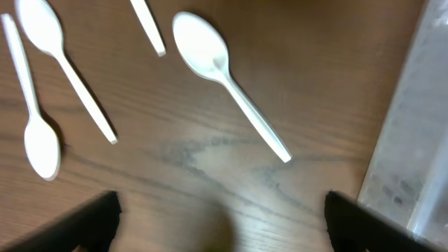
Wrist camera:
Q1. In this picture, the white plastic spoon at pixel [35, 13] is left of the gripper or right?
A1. Left.

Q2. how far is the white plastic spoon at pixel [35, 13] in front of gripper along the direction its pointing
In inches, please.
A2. 7.2 in.

